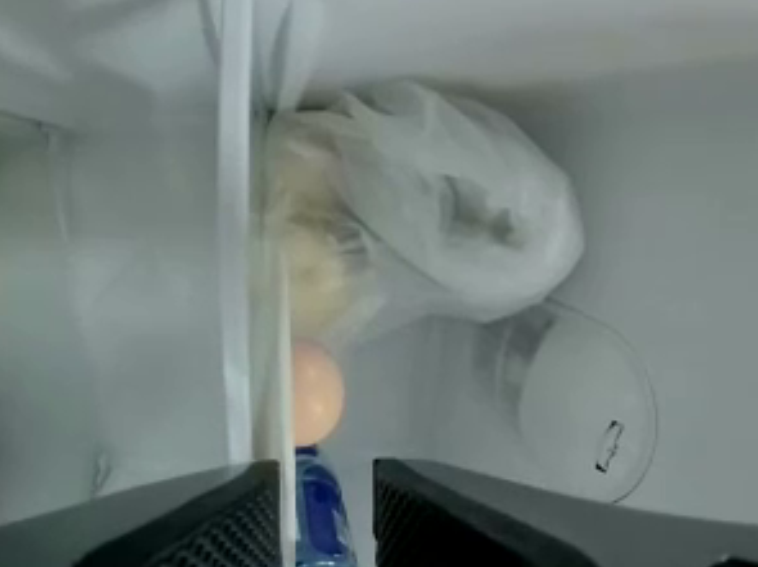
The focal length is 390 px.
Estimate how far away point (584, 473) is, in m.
0.220
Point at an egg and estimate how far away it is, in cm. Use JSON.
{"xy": [319, 386], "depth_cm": 19.4}
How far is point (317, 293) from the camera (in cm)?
30.2
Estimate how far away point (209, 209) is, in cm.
36.1
